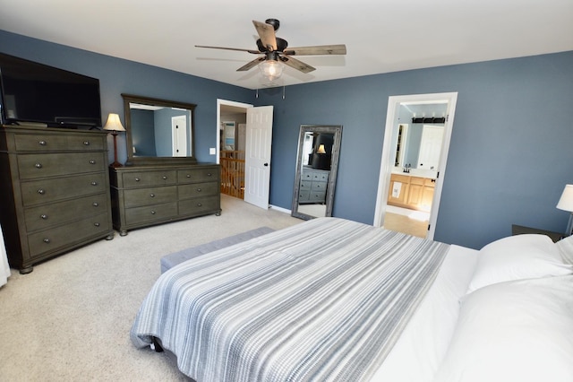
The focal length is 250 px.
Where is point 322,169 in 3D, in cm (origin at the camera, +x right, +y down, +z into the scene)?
(65, -38, 444)

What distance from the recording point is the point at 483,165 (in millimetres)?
3043

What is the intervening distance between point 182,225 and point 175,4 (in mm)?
2920

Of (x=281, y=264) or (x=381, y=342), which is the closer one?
(x=381, y=342)

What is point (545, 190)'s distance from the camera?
8.94 feet

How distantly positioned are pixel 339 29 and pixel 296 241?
197 centimetres

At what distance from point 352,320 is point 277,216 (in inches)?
145

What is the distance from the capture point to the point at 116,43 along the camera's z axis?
2914 mm

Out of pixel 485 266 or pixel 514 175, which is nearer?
pixel 485 266

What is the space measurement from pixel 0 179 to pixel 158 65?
7.97ft

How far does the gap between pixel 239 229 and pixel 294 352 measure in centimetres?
312

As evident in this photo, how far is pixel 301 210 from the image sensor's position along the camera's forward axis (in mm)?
4711

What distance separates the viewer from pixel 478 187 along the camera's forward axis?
3096mm

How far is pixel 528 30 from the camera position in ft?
7.00

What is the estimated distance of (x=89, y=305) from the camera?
2020mm

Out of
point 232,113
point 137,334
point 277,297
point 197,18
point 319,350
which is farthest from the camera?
point 232,113

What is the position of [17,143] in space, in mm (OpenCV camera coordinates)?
(-2437, -434, 2252)

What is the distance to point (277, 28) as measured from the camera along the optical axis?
2229mm

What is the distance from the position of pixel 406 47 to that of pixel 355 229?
2015 mm

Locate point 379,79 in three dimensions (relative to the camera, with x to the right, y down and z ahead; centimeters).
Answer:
(137, -164, 366)

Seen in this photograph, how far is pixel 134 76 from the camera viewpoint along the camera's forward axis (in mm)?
3633

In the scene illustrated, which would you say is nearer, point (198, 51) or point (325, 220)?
point (325, 220)

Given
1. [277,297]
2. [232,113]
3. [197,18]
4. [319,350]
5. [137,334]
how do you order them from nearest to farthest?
[319,350], [277,297], [137,334], [197,18], [232,113]
